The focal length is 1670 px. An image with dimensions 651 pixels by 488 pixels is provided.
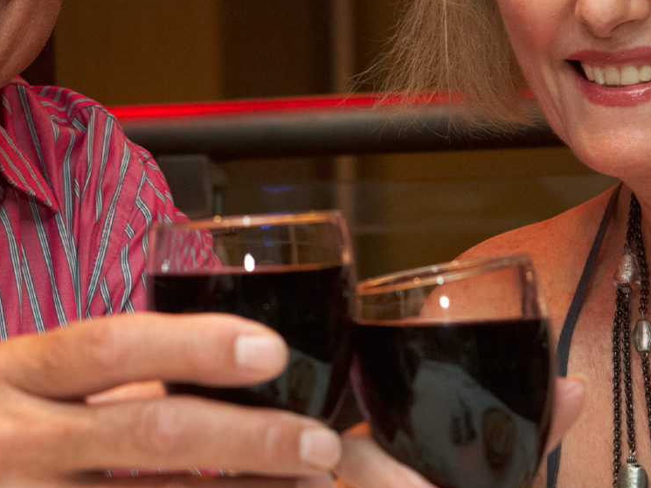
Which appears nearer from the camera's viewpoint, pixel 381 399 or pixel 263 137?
pixel 381 399

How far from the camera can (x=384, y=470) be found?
1.04 metres

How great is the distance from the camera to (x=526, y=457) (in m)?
1.05

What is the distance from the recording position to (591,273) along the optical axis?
6.15ft

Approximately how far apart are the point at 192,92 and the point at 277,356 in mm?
10165

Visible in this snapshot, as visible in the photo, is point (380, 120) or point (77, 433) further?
point (380, 120)

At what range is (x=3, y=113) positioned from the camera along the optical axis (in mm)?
1830

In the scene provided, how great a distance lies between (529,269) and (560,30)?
0.60m

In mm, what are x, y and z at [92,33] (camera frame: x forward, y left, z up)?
(9765, 1380, 1245)

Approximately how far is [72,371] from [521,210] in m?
1.64

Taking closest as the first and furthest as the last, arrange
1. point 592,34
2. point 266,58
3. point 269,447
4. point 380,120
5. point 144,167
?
point 269,447, point 592,34, point 144,167, point 380,120, point 266,58

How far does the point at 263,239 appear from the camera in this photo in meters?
0.97

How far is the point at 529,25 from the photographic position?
5.35 feet

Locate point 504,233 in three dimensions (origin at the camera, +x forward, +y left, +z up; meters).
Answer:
(2.01, -0.21, 0.01)

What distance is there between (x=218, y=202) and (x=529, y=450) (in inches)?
59.6

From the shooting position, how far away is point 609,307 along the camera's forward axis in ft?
6.08

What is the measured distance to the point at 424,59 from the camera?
2.00m

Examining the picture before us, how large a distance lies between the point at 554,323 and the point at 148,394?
2.71 feet

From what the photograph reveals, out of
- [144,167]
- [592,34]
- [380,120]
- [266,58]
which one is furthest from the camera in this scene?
[266,58]

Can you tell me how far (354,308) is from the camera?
1033mm

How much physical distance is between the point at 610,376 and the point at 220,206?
88cm

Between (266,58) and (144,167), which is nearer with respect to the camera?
(144,167)

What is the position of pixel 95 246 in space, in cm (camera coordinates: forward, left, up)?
(181, 25, 0)
